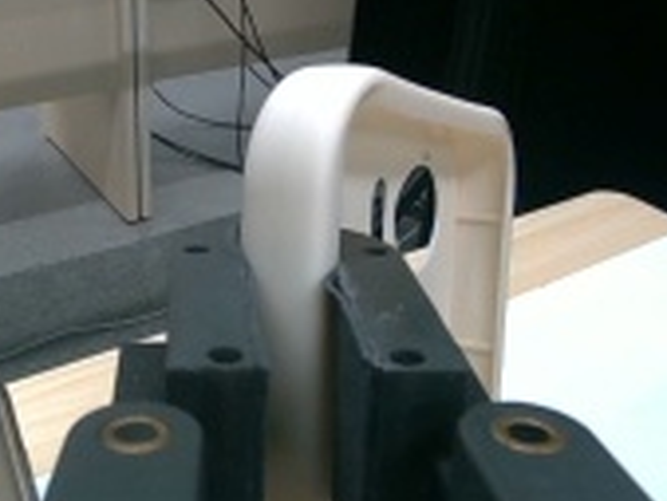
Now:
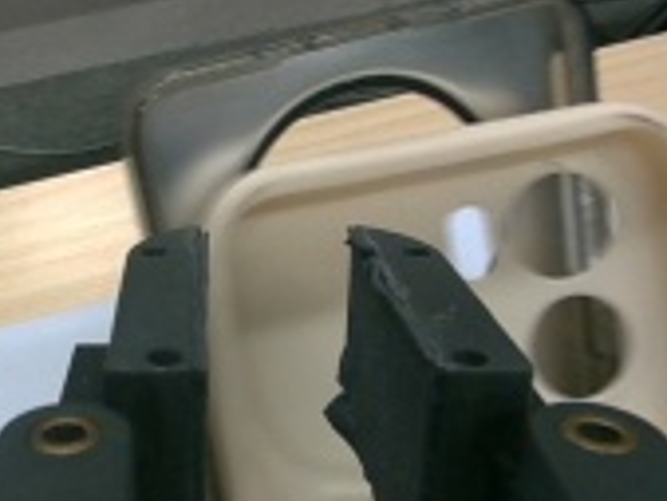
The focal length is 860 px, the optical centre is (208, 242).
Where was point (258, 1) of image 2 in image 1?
[29, 238]
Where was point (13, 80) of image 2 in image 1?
out of view
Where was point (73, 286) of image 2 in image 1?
out of view
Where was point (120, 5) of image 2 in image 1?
out of view
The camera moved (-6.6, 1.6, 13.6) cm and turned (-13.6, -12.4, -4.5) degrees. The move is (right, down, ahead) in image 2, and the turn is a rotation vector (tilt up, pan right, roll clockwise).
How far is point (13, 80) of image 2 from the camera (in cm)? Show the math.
Same point in image 1: out of view, so can't triangulate
Estimated depth: about 160.4 cm
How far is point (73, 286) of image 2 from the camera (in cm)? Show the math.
Same point in image 1: out of view, so can't triangulate
Estimated depth: about 33.3 cm
